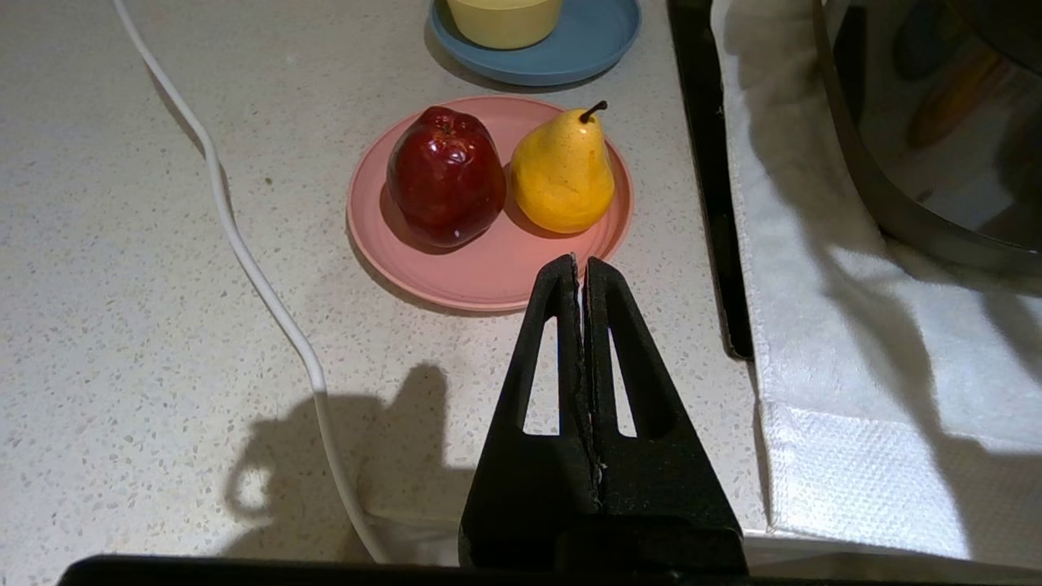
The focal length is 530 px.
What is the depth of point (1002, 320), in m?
0.339
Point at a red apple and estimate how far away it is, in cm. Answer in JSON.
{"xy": [446, 181], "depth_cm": 31.5}
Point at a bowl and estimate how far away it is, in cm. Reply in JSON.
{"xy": [518, 25], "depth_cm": 46.8}
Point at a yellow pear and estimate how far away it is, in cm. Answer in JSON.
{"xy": [562, 177], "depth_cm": 33.3}
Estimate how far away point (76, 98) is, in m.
0.453
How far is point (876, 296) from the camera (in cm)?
34.8
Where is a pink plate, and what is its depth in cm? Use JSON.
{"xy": [475, 277], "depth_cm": 35.7}
